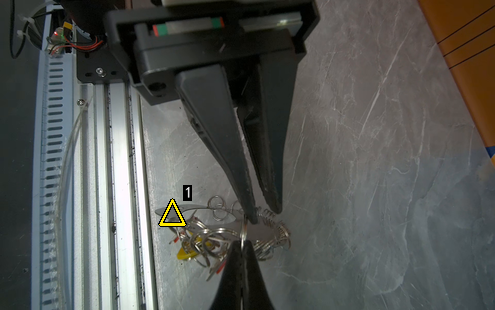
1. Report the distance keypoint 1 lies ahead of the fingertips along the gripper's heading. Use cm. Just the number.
12.5
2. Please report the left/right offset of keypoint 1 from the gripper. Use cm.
left by 9.8
